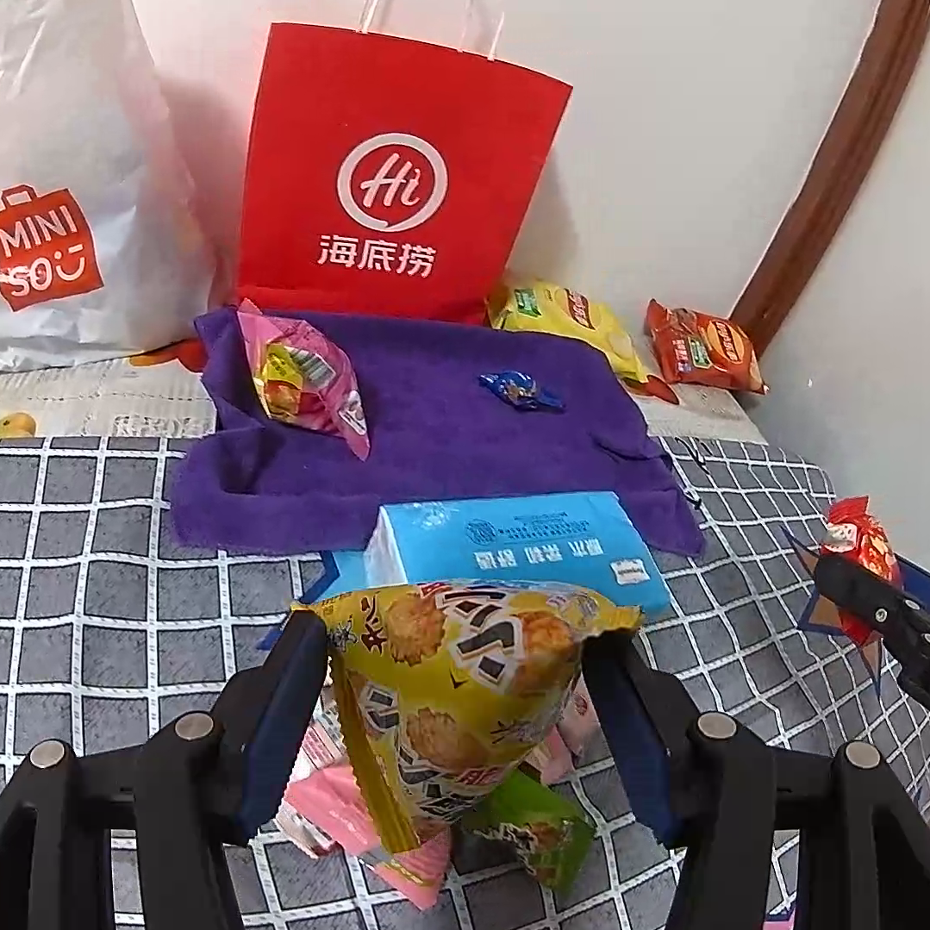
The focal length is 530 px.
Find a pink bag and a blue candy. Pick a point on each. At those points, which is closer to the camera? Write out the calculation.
Pink bag: at (300, 371), depth ~ 31.1 cm
Blue candy: at (520, 390), depth ~ 44.2 cm
Comparison: 31.1 < 44.2
Answer: pink bag
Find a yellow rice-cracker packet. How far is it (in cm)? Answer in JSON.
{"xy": [464, 699], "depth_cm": 8.8}
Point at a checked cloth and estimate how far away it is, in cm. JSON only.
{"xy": [33, 578], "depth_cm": 22.9}
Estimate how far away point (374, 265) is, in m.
0.406
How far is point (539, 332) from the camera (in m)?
0.495
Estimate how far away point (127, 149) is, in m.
0.240
